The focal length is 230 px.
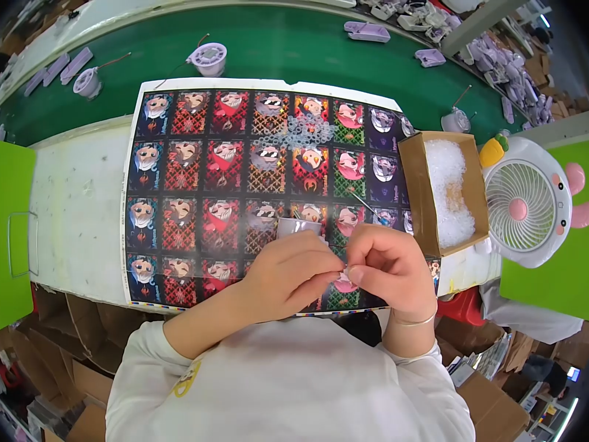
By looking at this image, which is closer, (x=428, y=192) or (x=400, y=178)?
(x=428, y=192)

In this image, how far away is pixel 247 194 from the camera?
0.332 meters

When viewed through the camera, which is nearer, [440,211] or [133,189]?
[133,189]

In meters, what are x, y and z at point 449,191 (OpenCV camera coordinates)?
(0.316, -0.062, 0.380)

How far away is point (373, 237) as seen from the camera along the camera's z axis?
0.198 metres

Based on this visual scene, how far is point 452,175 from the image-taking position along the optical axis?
14.66 inches

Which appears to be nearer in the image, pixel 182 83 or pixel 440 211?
pixel 182 83

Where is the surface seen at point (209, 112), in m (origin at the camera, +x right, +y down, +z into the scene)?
(-0.135, -0.176, 0.317)

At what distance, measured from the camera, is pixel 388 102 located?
355 millimetres

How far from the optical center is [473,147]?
327 mm

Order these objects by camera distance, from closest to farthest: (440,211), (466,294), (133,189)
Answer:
(133,189)
(440,211)
(466,294)

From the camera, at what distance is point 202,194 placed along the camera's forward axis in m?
0.318

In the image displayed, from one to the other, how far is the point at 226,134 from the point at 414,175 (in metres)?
0.314

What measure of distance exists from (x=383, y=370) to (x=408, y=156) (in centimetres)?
33.2

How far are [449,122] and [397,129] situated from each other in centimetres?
15.9

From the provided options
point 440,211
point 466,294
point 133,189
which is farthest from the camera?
point 466,294

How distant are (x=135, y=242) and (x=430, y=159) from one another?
20.20 inches

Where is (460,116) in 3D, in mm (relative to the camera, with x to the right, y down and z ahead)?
(367, -231, 359)

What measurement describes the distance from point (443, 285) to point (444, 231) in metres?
0.130

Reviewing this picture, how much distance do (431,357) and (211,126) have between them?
51.7cm

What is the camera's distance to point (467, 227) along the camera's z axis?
35.1cm

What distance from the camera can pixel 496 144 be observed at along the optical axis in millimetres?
277

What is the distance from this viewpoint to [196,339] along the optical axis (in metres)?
0.231
